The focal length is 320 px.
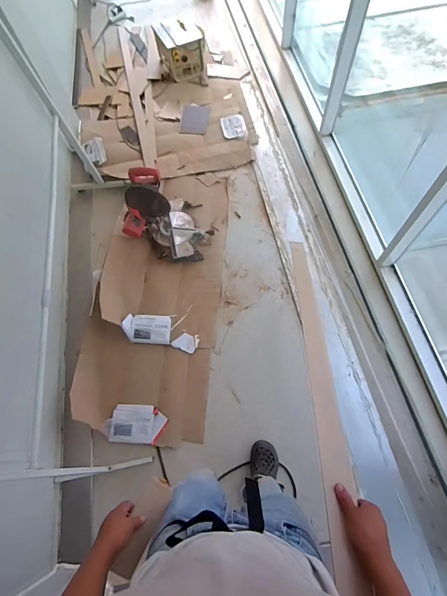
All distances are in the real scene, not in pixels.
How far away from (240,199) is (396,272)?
38.32 inches

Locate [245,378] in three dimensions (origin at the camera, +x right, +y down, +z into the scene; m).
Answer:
(0.107, 0.392, 1.546)

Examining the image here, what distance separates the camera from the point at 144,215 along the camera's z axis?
175.3cm

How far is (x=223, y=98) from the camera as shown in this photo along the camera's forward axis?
2.27 meters

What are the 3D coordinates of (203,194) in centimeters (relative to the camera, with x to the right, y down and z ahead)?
(-12.6, -65.2, 198.8)

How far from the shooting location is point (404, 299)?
61.28 inches

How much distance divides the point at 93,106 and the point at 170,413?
2.23 m

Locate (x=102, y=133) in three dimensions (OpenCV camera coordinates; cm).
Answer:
(-83.3, -113.3, 217.1)

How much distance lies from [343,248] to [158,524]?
152.7 centimetres

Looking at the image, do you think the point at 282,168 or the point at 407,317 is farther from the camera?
the point at 282,168

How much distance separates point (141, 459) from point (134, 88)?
96.08 inches

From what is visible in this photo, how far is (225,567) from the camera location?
0.34 m

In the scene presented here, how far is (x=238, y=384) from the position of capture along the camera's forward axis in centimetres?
153.8

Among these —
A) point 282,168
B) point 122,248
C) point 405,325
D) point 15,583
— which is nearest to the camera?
point 15,583

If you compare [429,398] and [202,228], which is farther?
[202,228]

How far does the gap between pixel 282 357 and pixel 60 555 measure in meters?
1.22

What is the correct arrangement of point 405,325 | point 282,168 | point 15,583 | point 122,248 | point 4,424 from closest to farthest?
point 4,424
point 15,583
point 405,325
point 122,248
point 282,168

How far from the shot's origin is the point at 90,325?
5.245 ft

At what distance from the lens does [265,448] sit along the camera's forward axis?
1344 mm

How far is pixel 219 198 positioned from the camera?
1974mm

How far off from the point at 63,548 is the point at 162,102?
261.1 cm

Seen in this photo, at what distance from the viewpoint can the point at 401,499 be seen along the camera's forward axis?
122.2 cm

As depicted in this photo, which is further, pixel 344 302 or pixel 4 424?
pixel 344 302
